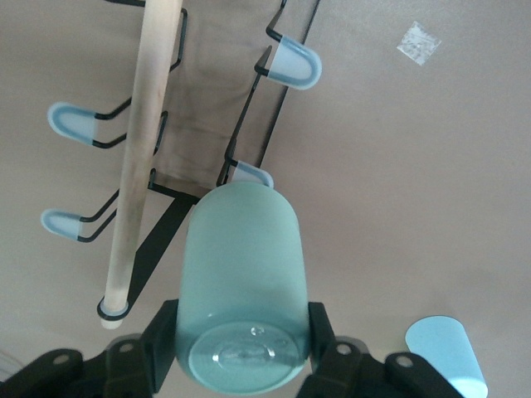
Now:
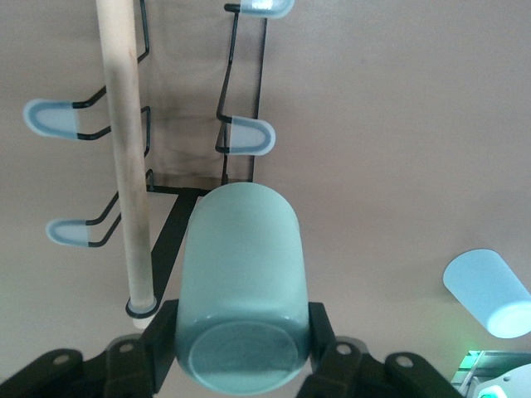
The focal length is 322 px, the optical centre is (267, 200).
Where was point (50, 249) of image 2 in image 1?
[39, 217]
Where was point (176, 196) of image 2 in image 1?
[172, 199]
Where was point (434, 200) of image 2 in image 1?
[414, 261]
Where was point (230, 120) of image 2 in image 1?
[235, 164]
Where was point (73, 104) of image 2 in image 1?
[96, 115]
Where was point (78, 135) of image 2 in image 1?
[93, 142]
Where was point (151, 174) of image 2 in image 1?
[153, 173]
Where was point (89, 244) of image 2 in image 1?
[78, 237]
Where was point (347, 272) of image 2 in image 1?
hidden
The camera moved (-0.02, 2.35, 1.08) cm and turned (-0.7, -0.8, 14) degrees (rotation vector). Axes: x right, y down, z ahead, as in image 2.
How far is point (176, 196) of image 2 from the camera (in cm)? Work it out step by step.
Match in image 1: (172, 199)
Lens distortion: small
Corrected for the turn = (172, 199) rotated by (0.7, 0.8, -14) degrees = (179, 217)
Disparity in y = 217 − 196 = 21 px
Pixels from centre = 217 − 200 = 17 px
Depth = (focal length × move down − pixels from centre × move ahead) / disparity = (322 × 2.35 − 17 × 1.08) / 21 = (756.7 − 18.36) / 21 = 738.34 / 21 = 35.2 cm
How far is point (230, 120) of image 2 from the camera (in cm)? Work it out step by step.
Match in image 1: (235, 164)
Lens distortion: small
Corrected for the turn = (235, 164) rotated by (0.7, 0.8, -14) degrees = (231, 168)
Disparity in y = 168 − 120 = 48 px
Pixels from centre = 168 − 200 = -32 px
Depth = (focal length × move down − pixels from centre × move ahead) / disparity = (322 × 2.35 − (-32) × 1.08) / 48 = (756.7 − (-34.56)) / 48 = 791.26 / 48 = 16.5 cm
